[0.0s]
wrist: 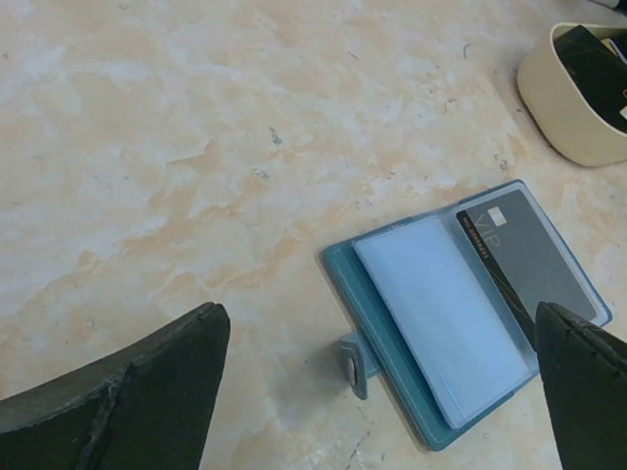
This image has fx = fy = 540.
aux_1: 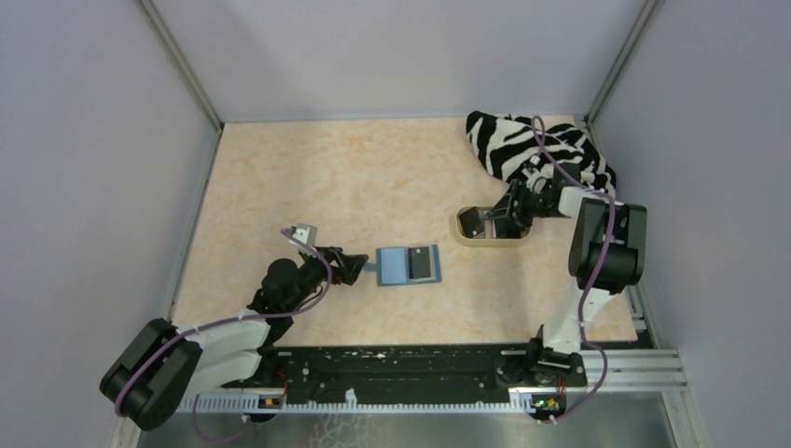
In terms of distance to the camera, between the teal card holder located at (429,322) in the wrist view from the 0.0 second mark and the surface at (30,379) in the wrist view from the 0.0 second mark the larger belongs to the teal card holder located at (429,322) in the wrist view from the 0.0 second mark.
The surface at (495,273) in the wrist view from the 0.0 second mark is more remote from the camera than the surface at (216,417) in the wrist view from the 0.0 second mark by 70 millimetres.
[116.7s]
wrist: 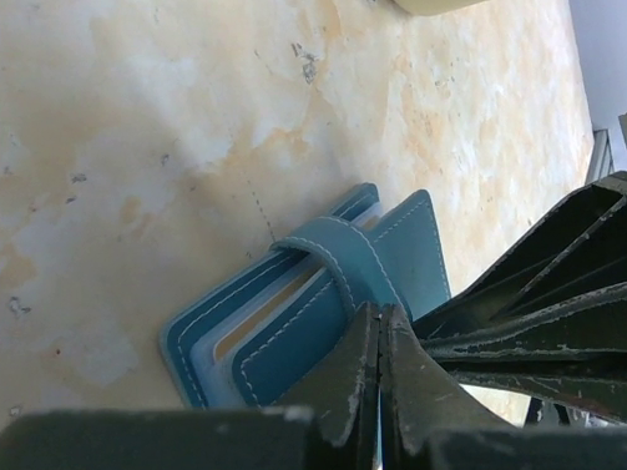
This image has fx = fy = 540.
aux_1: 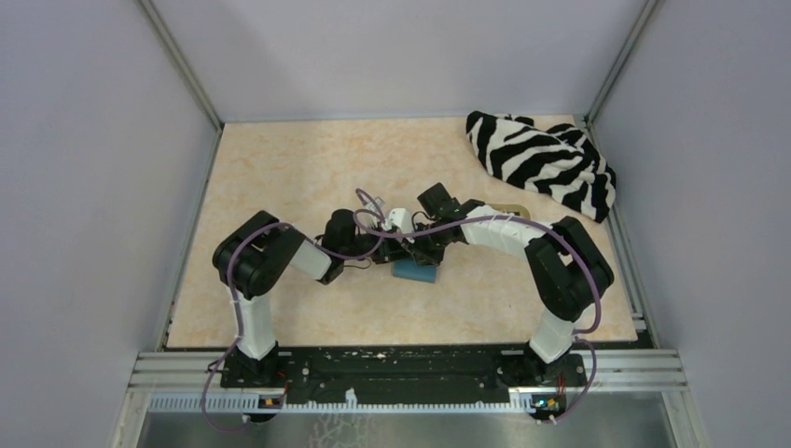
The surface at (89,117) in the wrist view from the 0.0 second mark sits 246 millimetres from the camera.
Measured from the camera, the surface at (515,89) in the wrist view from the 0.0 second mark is 386 millimetres away.
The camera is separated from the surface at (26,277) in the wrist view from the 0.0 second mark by 206 millimetres.
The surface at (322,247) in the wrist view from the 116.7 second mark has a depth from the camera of 148 millimetres.
